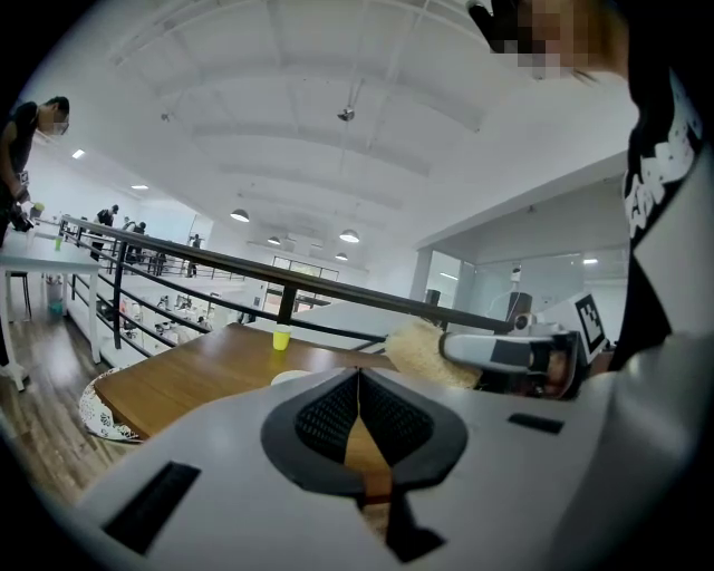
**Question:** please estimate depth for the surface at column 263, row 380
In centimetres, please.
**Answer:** 36

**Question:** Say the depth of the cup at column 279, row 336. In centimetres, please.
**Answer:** 55

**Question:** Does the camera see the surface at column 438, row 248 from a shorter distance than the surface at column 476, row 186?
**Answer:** Nope.

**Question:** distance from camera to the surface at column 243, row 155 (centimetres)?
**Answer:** 301

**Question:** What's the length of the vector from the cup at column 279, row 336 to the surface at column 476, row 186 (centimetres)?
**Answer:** 253

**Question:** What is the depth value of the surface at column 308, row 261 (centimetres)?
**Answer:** 533

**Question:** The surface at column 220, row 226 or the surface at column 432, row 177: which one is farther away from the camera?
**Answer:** surface at column 220, row 226

